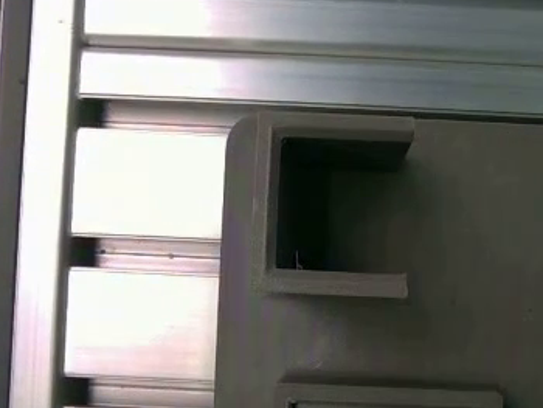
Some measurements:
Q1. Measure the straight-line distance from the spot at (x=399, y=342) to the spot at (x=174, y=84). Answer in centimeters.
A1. 9.7

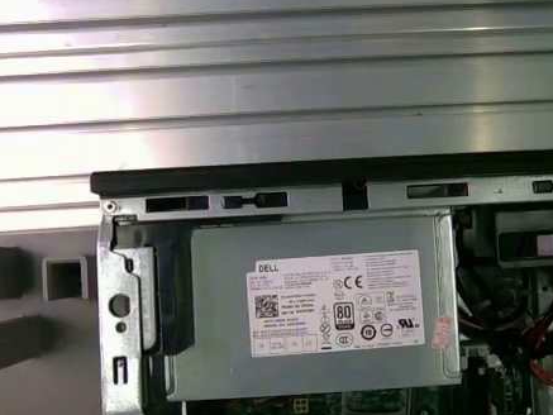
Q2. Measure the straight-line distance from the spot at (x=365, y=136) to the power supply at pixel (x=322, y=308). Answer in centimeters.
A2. 20.2

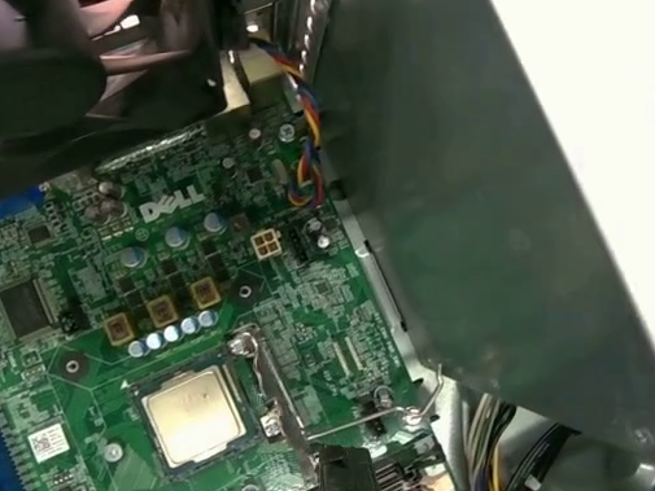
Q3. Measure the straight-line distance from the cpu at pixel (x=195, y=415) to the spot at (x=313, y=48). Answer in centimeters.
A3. 14.7

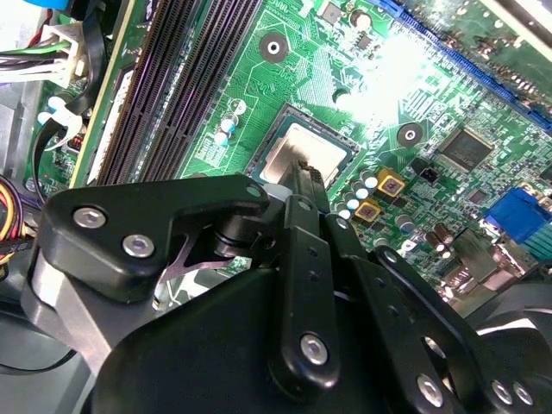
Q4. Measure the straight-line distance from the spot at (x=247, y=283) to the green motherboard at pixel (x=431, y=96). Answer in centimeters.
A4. 12.5

